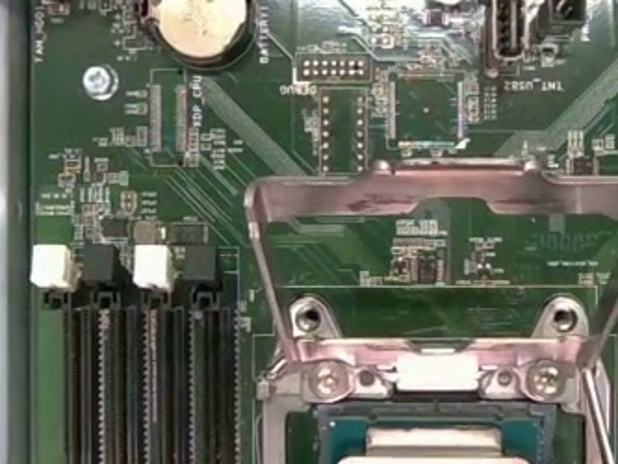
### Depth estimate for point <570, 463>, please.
around 6.2 in

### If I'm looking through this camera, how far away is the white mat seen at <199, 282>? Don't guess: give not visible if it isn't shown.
not visible

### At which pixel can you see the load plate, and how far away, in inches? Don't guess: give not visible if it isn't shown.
<357, 193>, 6.4 in

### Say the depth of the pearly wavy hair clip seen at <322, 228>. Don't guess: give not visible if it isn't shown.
not visible

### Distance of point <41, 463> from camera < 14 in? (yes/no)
yes

